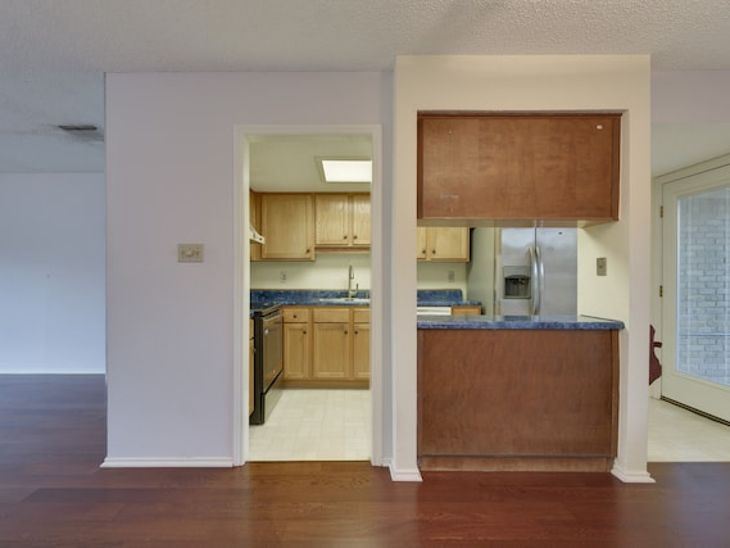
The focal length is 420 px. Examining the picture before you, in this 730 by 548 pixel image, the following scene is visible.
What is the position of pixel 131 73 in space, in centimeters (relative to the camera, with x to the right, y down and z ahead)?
(-133, -114, 234)

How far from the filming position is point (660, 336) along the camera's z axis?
12.8ft

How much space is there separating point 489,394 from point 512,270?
5.80ft

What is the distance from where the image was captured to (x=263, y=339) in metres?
3.27

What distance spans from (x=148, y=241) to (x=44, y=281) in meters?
3.12

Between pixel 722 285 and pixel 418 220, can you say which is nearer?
pixel 418 220

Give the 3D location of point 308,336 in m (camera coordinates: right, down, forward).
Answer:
(-0.57, 0.63, 4.21)

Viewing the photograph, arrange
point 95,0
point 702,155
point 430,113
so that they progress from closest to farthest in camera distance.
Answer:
point 95,0
point 430,113
point 702,155

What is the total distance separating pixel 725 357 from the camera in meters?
3.31

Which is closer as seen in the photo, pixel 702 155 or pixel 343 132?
pixel 343 132

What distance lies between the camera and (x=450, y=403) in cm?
235

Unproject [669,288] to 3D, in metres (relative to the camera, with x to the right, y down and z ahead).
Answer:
(2.64, 0.12, 3.75)

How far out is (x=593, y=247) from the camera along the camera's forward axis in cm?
262

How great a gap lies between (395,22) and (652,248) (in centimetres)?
323

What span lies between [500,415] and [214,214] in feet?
6.43

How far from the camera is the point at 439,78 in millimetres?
2270

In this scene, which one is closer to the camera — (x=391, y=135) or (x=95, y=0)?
(x=95, y=0)

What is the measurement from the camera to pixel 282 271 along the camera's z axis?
496 cm

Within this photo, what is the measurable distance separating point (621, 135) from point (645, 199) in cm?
38

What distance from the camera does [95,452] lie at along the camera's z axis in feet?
8.37

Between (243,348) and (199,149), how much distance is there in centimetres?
117

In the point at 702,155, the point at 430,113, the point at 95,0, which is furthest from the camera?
the point at 702,155

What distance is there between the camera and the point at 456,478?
7.52 feet
